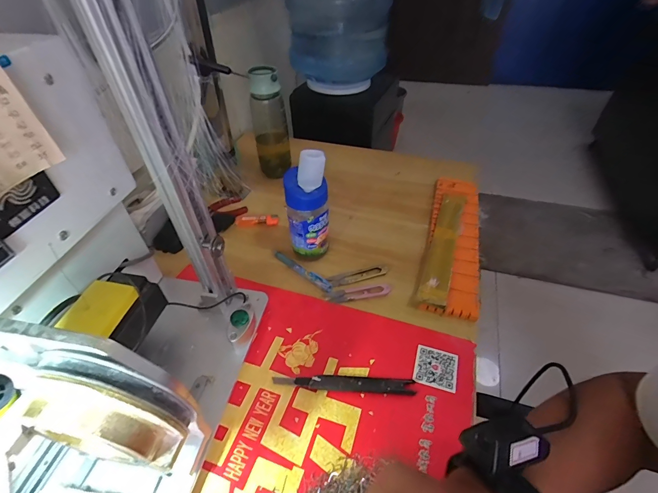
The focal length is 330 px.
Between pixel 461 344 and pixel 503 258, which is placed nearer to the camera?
pixel 461 344

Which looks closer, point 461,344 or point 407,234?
point 461,344

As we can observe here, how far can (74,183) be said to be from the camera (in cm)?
30.7

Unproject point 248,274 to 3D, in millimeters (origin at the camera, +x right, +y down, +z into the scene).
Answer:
(-132, 47, 546)

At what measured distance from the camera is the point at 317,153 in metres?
0.442

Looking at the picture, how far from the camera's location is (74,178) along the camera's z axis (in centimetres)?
30.6

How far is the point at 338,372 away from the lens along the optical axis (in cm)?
42.1

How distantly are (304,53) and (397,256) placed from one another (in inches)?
26.28

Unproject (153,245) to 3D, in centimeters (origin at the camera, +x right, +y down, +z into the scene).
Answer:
(-31.1, -0.1, 58.5)

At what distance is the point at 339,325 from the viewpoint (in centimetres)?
46.7

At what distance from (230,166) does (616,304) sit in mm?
1453

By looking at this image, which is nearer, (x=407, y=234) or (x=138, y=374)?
(x=138, y=374)

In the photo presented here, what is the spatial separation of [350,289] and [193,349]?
233mm

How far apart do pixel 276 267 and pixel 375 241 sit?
0.591 feet

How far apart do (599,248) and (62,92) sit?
68.89 inches

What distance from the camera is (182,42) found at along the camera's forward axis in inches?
19.28

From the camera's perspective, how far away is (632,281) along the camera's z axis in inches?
49.88

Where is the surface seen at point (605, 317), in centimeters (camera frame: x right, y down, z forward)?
(102.9, 26.5, 122.8)

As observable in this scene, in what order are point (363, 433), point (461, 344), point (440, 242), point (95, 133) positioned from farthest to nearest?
point (440, 242) → point (461, 344) → point (363, 433) → point (95, 133)

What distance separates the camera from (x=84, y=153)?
309 mm

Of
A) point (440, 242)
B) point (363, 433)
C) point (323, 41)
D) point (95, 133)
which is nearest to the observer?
point (95, 133)

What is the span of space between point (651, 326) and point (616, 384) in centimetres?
121.0

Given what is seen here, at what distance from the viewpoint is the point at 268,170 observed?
72.3 cm
